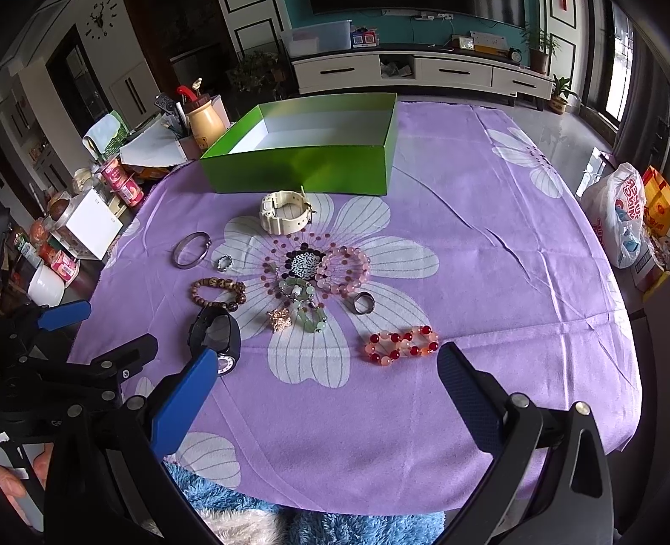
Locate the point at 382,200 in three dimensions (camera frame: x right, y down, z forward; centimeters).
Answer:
(6.1, -9.2, 32.1)

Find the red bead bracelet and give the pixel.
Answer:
(400, 343)

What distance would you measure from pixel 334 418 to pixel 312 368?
0.160 feet

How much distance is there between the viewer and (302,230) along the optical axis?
0.31 meters

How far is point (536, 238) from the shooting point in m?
0.25

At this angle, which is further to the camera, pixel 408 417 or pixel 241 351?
pixel 241 351

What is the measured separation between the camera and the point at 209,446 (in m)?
0.18

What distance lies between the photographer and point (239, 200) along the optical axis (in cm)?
36.9

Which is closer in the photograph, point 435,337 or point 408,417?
point 408,417

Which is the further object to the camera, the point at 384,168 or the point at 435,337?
the point at 384,168

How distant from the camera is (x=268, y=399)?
8.10 inches

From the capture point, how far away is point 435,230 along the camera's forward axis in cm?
27.9

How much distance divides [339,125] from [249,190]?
0.729ft

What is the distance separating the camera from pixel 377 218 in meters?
0.30

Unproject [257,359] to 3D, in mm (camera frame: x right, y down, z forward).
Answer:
(-72, 81, 229)

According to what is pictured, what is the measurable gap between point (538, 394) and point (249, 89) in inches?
88.94

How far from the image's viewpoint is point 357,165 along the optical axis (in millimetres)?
291

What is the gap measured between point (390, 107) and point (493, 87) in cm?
179.9
